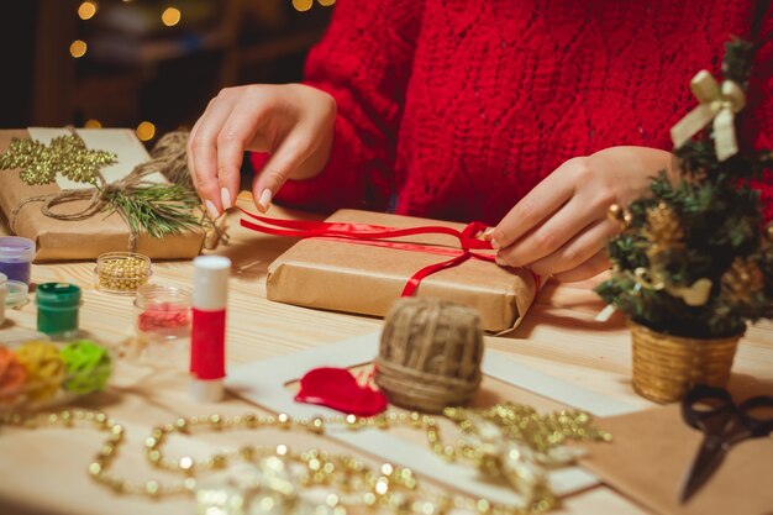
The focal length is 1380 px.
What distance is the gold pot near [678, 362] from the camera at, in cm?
About 88.9 centimetres from the camera.

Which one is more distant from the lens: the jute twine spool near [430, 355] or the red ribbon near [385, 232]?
I'd go with the red ribbon.

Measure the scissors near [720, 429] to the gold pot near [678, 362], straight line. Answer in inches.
approx 2.1 inches

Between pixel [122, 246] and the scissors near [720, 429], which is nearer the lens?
That would be the scissors near [720, 429].

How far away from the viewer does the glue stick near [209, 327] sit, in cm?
Somewhere near 85.5 centimetres.

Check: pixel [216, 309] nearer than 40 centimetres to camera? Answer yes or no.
no

